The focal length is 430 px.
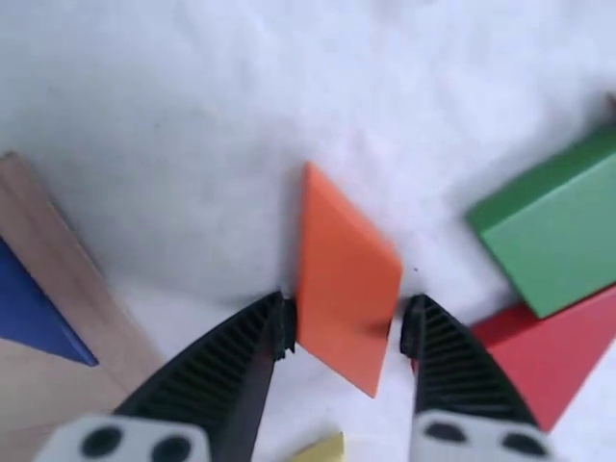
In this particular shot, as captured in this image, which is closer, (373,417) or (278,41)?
(278,41)

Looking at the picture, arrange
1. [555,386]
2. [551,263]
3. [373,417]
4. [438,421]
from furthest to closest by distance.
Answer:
[373,417] > [555,386] > [551,263] > [438,421]

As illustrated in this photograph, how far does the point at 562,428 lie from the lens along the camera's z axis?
150mm

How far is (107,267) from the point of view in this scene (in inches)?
4.17

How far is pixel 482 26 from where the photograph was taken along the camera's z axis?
76 mm

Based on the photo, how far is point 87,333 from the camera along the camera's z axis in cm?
10.8

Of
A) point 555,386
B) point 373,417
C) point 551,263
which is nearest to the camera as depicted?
point 551,263

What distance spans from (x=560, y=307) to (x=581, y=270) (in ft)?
0.04

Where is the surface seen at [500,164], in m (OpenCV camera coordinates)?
(0.038, -0.014, 0.091)

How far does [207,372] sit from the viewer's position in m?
0.09

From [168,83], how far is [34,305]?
62mm

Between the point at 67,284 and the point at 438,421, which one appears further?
the point at 67,284

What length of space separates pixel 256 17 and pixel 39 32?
0.125 feet

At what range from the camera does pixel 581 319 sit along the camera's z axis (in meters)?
0.11

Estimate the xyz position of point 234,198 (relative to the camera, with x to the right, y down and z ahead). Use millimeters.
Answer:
(-18, -7, 96)

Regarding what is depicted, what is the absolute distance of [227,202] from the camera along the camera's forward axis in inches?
3.78

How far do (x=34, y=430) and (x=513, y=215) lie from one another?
0.16 metres

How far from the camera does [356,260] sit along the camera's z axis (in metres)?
0.10

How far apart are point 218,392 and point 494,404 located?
5.3cm

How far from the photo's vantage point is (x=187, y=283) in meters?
0.11

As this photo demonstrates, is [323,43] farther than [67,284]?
No

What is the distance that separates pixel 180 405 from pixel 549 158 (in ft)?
0.29

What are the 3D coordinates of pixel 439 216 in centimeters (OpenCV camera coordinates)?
(2.8, -0.3, 9.9)
